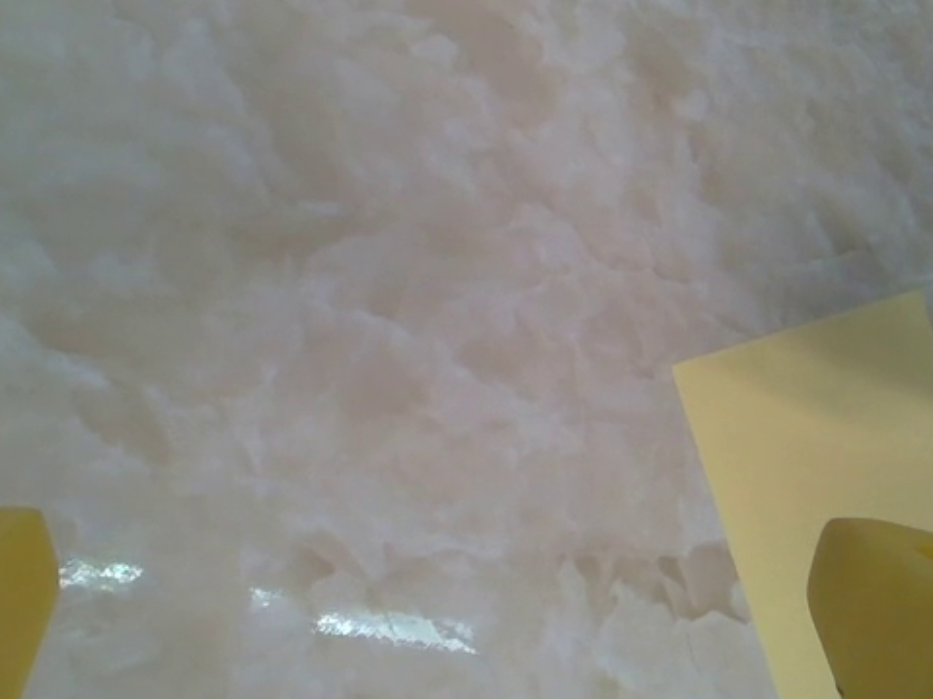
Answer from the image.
Prompt: What is the projected distance from the fingertips to the paper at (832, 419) along the approach direction?
Response: 206 millimetres

Prompt: right of the claw: the paper?
Response: yes

